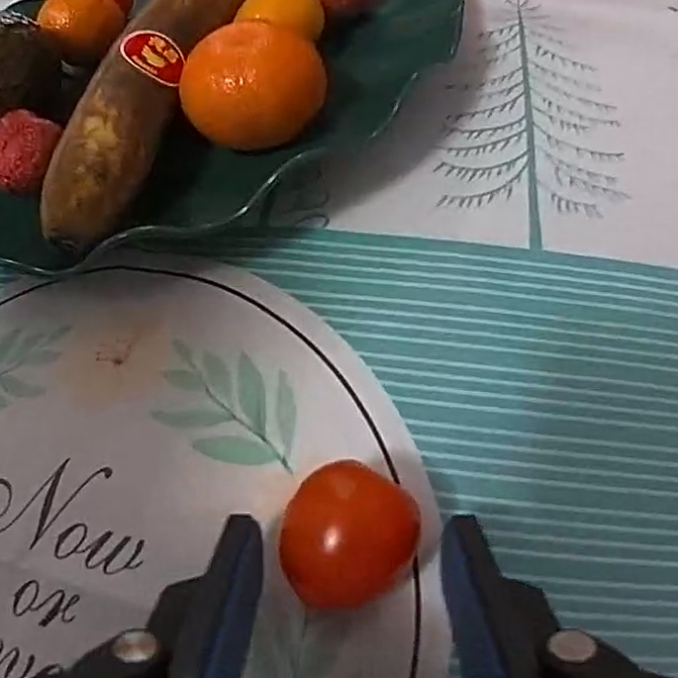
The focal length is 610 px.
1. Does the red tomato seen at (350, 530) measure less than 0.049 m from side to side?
yes
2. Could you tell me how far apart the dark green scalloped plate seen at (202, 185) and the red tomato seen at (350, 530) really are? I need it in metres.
Close to 0.121 m.
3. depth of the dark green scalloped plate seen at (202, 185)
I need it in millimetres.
178 mm, roughly.
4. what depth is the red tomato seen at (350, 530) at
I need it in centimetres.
The red tomato seen at (350, 530) sits about 10.9 cm away.
